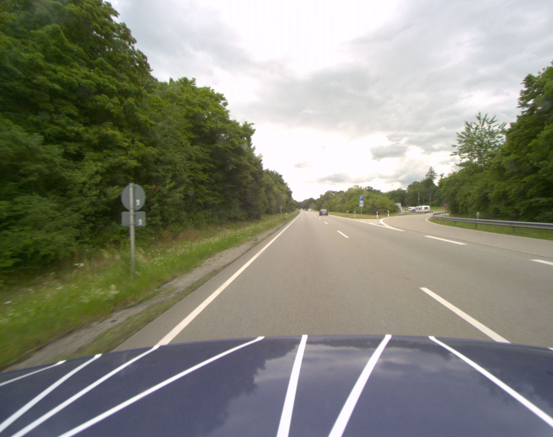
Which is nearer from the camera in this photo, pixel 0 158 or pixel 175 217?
pixel 0 158

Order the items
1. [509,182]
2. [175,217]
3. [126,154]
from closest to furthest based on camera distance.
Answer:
[126,154] < [175,217] < [509,182]

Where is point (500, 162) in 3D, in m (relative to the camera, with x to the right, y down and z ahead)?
(17.98, -4.44, 17.69)

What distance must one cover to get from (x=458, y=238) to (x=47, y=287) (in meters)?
15.8

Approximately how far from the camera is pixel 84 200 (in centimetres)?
1032

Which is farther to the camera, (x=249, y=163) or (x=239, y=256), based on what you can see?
(x=249, y=163)

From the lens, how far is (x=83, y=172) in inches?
369

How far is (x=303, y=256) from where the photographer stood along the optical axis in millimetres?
8741

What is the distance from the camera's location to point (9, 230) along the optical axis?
754 cm

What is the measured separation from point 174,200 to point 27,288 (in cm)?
699

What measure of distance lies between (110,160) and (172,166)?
2626 millimetres

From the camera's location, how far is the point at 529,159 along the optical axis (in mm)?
14428

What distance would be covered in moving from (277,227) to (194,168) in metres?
9.25

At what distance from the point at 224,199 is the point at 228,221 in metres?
2.17

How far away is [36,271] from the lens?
26.1 ft

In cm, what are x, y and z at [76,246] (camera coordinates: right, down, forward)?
(-643, 89, 895)

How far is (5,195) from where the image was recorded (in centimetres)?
770

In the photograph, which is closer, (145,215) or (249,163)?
(145,215)

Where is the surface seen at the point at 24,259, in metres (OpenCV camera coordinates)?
(-7.41, 1.21, 8.38)

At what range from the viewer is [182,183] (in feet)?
48.5

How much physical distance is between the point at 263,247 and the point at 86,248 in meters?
6.64

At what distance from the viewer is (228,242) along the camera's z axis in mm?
11909

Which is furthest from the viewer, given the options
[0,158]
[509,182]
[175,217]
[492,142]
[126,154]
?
[492,142]
